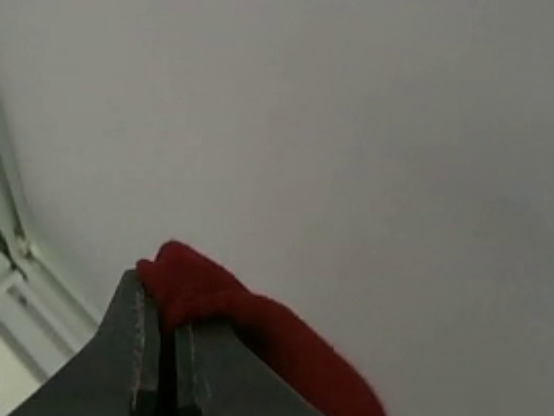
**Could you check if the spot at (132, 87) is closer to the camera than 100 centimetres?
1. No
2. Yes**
2

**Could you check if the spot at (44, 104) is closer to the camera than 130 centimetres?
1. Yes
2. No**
1

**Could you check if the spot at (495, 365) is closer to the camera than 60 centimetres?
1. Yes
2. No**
1

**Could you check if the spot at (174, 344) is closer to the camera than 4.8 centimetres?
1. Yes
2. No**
2

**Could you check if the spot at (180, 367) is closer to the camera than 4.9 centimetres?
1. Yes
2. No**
2

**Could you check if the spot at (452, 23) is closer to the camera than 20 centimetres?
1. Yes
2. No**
2

